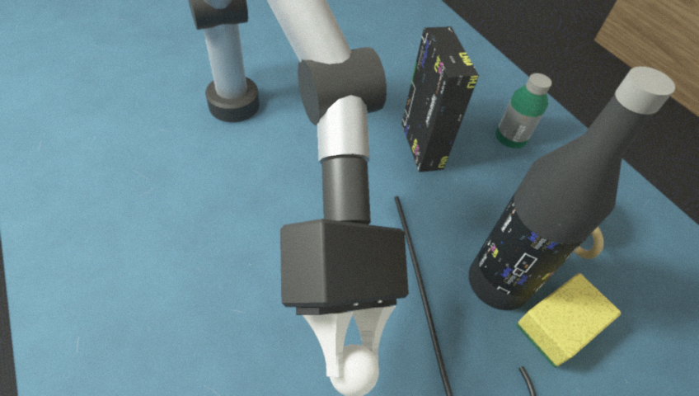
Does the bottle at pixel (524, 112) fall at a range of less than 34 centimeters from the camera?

No.

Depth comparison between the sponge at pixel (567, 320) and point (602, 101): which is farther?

Point (602, 101).

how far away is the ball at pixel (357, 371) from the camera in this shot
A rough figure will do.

34 centimeters.

